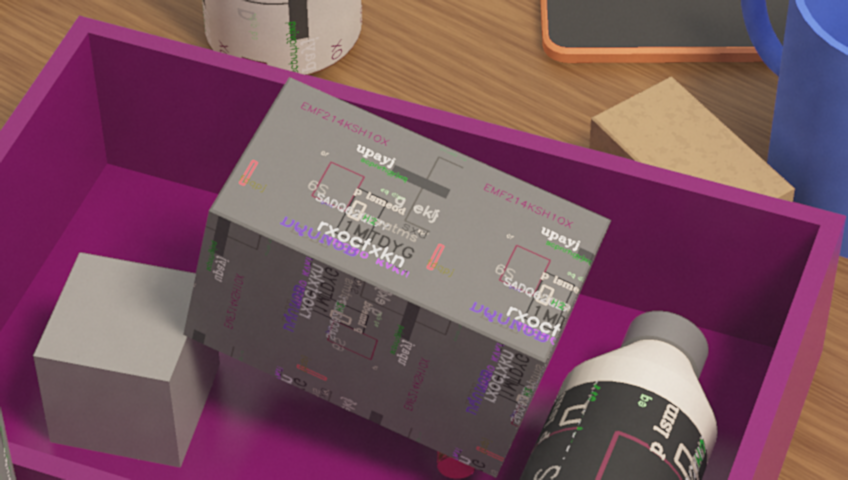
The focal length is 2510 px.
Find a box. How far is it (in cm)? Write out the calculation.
Position in the image: (390, 275)
Opposite edges: (218, 196), (554, 349)
Span in the image = sqrt((554 - 218)^2 + (349 - 196)^2) = 369 px
Actual span ≈ 12.1 cm
Depth = focal length * actual span / span in the image = 2510 * 12.1 / 369 = 82.3 cm
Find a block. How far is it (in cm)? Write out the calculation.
Position in the image: (124, 362)
Opposite edges: (108, 452), (145, 265)
Span in the image = sqrt((145 - 108)^2 + (452 - 265)^2) = 191 px
Actual span ≈ 6.9 cm
Depth = focal length * actual span / span in the image = 2510 * 6.9 / 191 = 90.7 cm
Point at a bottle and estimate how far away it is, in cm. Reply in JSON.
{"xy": [632, 410], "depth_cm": 84.2}
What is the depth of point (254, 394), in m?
0.93
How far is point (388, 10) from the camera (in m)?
1.07
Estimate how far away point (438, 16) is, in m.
1.07
